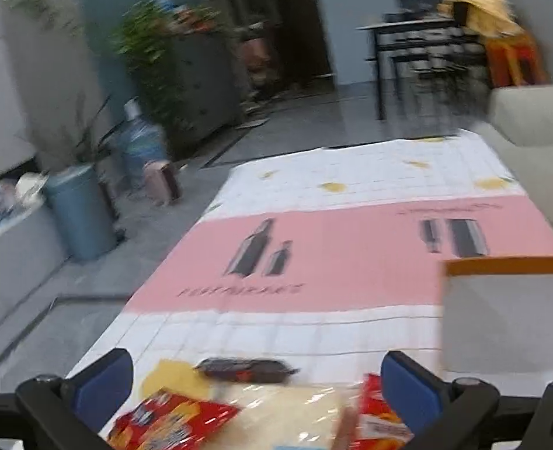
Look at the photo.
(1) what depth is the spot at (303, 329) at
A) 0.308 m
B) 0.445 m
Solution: B)
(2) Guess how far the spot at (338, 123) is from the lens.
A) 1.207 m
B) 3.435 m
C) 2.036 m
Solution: B)
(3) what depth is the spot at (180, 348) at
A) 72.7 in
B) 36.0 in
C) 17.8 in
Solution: C)
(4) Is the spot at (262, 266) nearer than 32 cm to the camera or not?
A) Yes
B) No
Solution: B)
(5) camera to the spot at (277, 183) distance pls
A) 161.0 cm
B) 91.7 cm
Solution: B)
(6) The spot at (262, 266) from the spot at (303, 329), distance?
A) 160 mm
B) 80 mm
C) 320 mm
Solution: A)
